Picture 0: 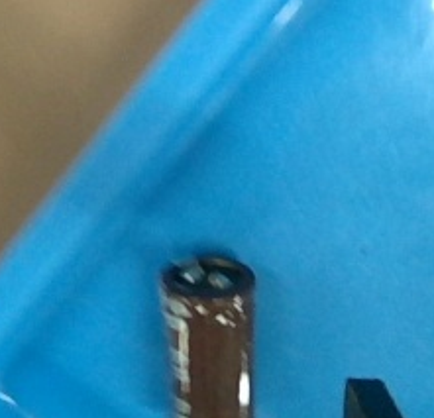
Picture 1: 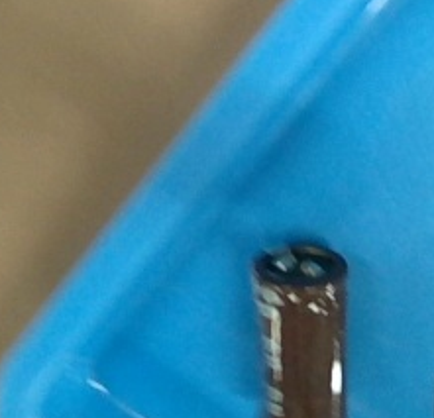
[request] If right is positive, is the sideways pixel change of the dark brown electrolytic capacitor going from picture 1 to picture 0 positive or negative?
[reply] negative
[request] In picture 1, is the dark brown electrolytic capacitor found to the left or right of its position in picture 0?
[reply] right
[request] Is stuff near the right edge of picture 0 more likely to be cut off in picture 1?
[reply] yes
